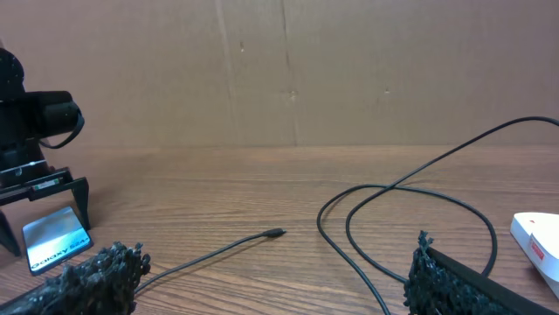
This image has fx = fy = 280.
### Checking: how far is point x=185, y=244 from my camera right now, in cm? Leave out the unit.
39.5

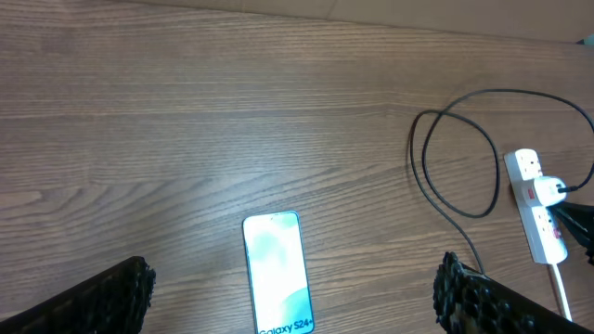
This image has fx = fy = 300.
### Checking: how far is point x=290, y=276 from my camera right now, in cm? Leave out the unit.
39.8

